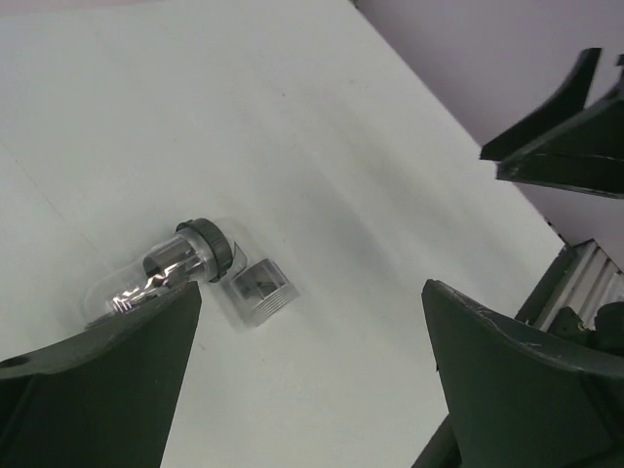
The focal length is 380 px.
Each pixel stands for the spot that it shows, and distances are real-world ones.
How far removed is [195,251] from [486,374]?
29.9cm

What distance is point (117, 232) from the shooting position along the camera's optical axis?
38.7cm

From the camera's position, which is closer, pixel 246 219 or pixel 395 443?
pixel 395 443

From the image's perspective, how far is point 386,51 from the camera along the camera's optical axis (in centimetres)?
75.7

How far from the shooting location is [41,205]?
366 mm

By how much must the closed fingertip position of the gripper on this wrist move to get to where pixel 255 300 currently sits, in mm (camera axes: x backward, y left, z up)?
(-235, 60, -44)

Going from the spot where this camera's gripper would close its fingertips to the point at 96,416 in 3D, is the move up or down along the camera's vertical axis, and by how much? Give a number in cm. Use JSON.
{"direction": "down", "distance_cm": 1.9}

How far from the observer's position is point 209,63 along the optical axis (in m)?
0.552

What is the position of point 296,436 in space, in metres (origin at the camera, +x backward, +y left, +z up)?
(-0.368, 0.020, -0.190)

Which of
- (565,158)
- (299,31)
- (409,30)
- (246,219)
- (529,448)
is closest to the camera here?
(529,448)

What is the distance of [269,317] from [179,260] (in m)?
0.120

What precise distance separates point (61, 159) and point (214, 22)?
343 millimetres

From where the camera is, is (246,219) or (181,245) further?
(246,219)

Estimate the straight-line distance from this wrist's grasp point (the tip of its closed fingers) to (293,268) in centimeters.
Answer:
30.8

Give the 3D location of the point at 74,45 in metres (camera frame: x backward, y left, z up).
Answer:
(-0.466, 0.300, 0.238)

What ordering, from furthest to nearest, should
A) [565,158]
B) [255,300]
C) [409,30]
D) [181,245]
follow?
[409,30] → [255,300] → [181,245] → [565,158]

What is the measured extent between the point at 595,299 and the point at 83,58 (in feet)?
2.832

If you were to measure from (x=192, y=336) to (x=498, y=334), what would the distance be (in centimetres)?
10.2

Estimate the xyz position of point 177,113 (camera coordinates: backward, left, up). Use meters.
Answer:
(-0.488, 0.179, 0.160)

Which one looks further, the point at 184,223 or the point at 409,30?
the point at 409,30

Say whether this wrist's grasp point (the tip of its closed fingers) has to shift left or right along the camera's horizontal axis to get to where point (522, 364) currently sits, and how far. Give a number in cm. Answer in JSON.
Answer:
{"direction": "right", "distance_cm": 4.4}

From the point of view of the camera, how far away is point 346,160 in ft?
1.886

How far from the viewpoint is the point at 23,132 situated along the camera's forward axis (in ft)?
1.277

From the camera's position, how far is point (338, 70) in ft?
2.193

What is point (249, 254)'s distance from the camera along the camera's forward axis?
17.33 inches

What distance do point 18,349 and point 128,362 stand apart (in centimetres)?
30.0

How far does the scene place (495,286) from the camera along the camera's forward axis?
583 mm
